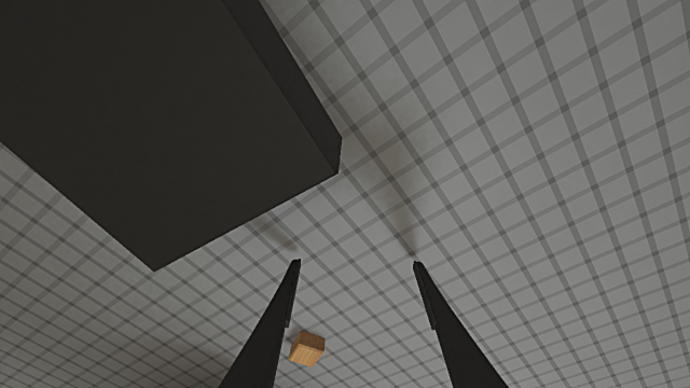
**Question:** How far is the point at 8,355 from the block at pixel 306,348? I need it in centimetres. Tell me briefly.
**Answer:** About 23.8 cm apart.

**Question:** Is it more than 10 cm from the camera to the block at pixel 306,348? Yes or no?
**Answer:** yes

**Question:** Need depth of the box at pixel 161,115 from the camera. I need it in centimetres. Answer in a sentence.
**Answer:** It's 8.6 cm away.

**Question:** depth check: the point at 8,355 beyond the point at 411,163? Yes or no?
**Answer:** yes

